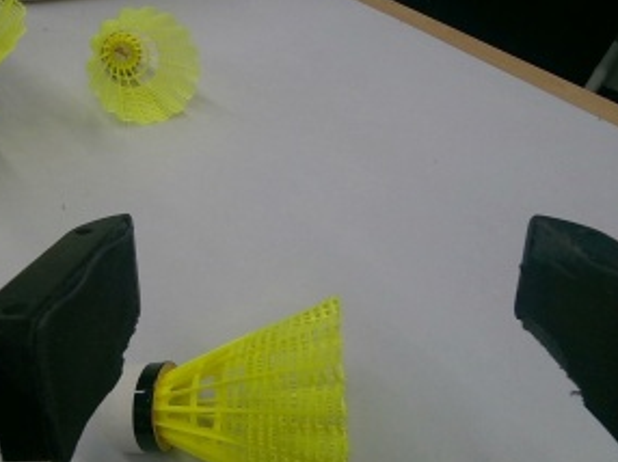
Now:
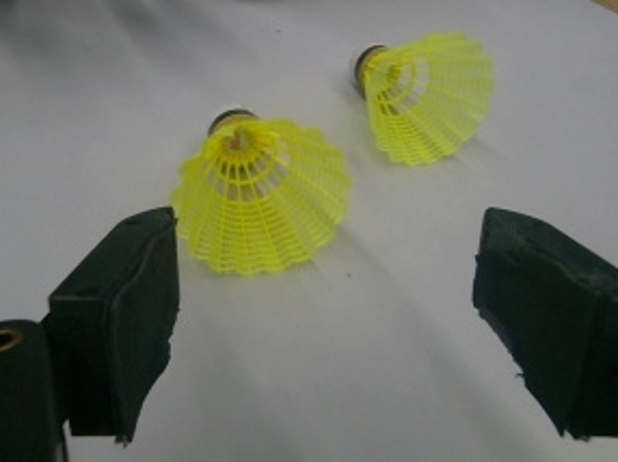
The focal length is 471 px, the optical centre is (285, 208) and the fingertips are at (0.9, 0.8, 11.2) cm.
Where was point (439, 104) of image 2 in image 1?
[168, 73]
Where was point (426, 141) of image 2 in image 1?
[160, 104]
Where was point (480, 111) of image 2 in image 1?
[194, 73]
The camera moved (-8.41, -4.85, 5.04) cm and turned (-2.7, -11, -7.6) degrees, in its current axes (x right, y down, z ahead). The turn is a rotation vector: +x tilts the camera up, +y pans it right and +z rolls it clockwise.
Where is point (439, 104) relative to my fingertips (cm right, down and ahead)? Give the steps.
In image 1: (168, 73)
Lens distortion: small
Without the rotation = (168, 73) rotated by (2.7, 11, 7.6) degrees = (279, 44)
Parallax in x = 279 - 439 = -160 px
Pixels from centre = 279 - 285 = -6 px
Depth = (focal length · move right - pixels from centre · move ahead) / parallax = (471 · (-8.41) - (-6) · 5.04) / (-160) = (-3961.11 - (-30.24)) / (-160) = -3930.87 / (-160) = 24.6 cm
Right of the camera = (x - centre x) · depth / focal length = (439 - 285) · 24.6 / 471 = 8.0 cm
Down from the camera = (y - centre y) · depth / focal length = (104 - 208) · 24.6 / 471 = -5.4 cm
From the fingertips = (right, down, depth) - fingertips = (8.0, -5.4, 24.6) - (0.9, 0.8, 11.2) = (7.1, -6.2, 13.4) cm
Would the fingertips close on that exact spot? no
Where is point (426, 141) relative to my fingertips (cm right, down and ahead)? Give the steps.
In image 1: (160, 104)
Lens distortion: small
Without the rotation = (160, 104) rotated by (2.7, 11, 7.6) degrees = (268, 74)
Parallax in x = 268 - 426 = -158 px
Pixels from centre = 268 - 285 = -17 px
Depth = (focal length · move right - pixels from centre · move ahead) / parallax = (471 · (-8.41) - (-17) · 5.04) / (-158) = (-3961.11 - (-85.68)) / (-158) = -3875.43 / (-158) = 24.5 cm
Right of the camera = (x - centre x) · depth / focal length = (426 - 285) · 24.5 / 471 = 7.3 cm
Down from the camera = (y - centre y) · depth / focal length = (141 - 208) · 24.5 / 471 = -3.5 cm
From the fingertips = (right, down, depth) - fingertips = (7.3, -3.5, 24.5) - (0.9, 0.8, 11.2) = (6.4, -4.3, 13.3) cm
Would the fingertips close on that exact spot? no
